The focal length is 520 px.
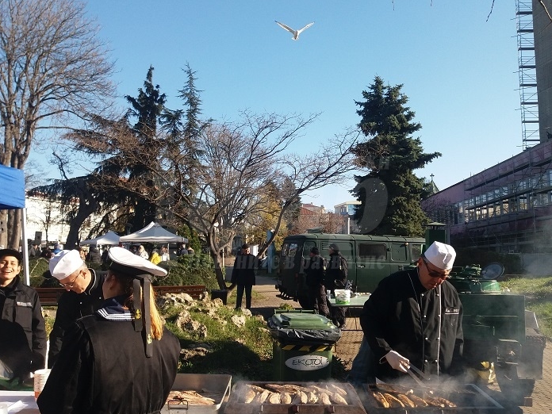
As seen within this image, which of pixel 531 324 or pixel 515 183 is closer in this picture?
pixel 531 324

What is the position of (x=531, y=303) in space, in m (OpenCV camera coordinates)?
(7.38, 2.78, 15.01)

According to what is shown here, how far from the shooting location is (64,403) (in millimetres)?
2021

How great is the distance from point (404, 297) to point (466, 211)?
4495cm

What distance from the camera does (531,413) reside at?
626cm

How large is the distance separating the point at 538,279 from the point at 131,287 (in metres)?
19.5

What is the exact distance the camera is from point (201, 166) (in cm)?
1367

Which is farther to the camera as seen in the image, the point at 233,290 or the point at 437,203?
the point at 437,203

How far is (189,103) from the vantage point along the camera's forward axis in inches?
1241

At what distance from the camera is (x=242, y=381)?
144 inches

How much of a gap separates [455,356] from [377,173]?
85.4ft

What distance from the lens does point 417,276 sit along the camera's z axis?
12.7 feet

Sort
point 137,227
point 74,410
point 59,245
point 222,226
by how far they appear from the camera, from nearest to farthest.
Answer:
point 74,410
point 222,226
point 59,245
point 137,227

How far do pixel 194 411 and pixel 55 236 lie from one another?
77.5 metres

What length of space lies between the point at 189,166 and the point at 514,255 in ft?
72.2

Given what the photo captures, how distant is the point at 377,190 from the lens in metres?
31.1

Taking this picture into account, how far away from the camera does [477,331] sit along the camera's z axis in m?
6.01

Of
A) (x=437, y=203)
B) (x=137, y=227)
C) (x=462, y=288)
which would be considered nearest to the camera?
(x=462, y=288)

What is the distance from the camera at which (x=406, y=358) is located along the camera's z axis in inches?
146

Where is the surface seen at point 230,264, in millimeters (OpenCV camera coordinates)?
(-3325, 4189, 37726)

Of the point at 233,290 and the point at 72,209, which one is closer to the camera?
the point at 233,290

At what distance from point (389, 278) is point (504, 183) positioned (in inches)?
1533

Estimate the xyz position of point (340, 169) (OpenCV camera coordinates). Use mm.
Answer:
(1718, -1002, 13819)
